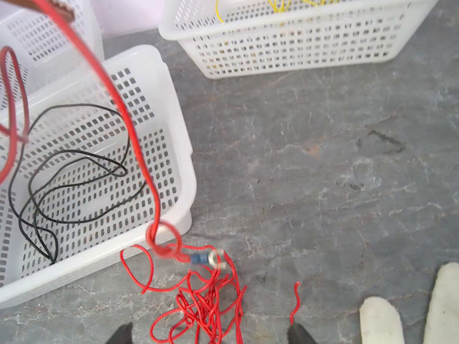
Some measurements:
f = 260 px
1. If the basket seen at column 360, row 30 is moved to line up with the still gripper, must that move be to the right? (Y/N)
N
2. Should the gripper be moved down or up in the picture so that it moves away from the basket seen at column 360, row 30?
down
